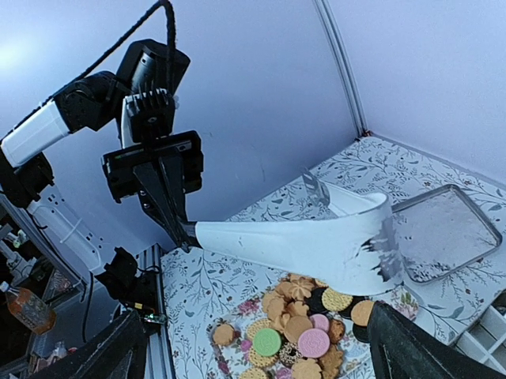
If an object at the centre and the golden cookie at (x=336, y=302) were listed from right to left, would the golden cookie be listed after or before the centre object?
=> before
Which side of the golden cookie do I put my fingers on to slide it closer to the gripper, right or left, in the camera view?
=> right
